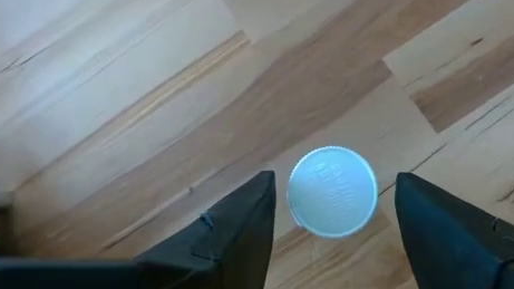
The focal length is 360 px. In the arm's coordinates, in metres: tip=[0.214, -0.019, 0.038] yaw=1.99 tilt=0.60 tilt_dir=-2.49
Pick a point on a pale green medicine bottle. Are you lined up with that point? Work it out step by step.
Pale green medicine bottle: pixel (331, 191)
Where the gripper would land if it went straight down: (342, 189)
Gap right in the picture ≈ -0.003 m
Gap up in the picture ≈ 0.000 m
Picture right, in the arm's axes = (cos(yaw), sin(yaw)) = (cos(1.99), sin(1.99)) = (-0.407, 0.913)
Picture up, in the arm's axes = (-sin(yaw), cos(yaw)) = (-0.913, -0.407)
Move = gap right × picture right + gap up × picture up = -0.003 × (-0.407, 0.913) + 0.000 × (-0.913, -0.407) = (0.001, -0.003) m
Target = tip + move = (0.214, -0.019) + (0.001, -0.003) = (0.215, -0.022) m
Length of the move = √(0.001² + (-0.003)²) = 0.003 m
Lined up (within 0.02 m)? 0.003 < 0.02, so yes
